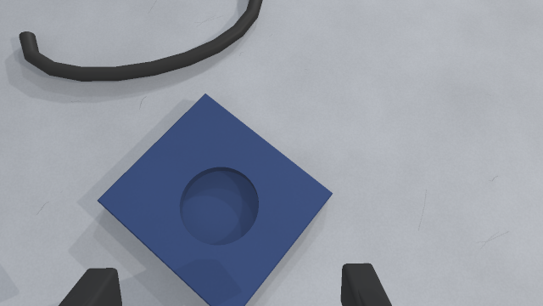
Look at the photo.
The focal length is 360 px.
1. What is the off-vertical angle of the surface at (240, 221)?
90°.
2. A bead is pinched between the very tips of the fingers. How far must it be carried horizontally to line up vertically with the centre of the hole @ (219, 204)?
1 in.
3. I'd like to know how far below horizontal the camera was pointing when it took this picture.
71°.
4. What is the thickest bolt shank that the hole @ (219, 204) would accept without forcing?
1 in.
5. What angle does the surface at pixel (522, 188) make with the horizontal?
0°.
